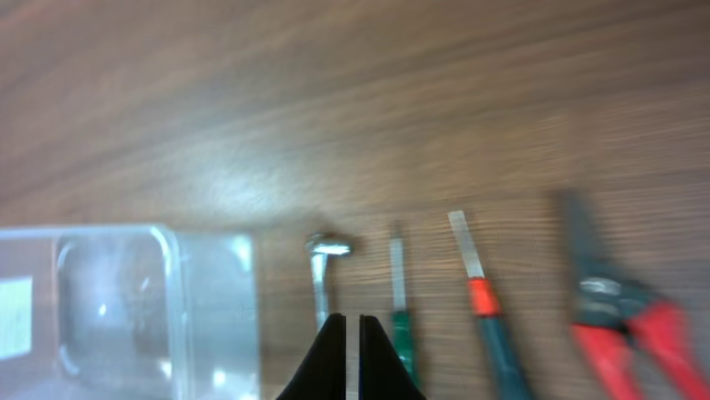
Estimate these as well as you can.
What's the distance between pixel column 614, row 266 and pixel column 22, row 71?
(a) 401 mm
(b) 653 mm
(b)
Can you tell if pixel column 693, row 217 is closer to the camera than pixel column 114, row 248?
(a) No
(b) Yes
(b)
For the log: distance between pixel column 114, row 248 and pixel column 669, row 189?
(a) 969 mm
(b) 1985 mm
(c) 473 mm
(c)
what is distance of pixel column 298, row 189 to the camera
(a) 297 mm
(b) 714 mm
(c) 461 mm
(a)
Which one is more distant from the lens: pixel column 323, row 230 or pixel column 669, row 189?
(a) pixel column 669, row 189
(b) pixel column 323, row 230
(b)
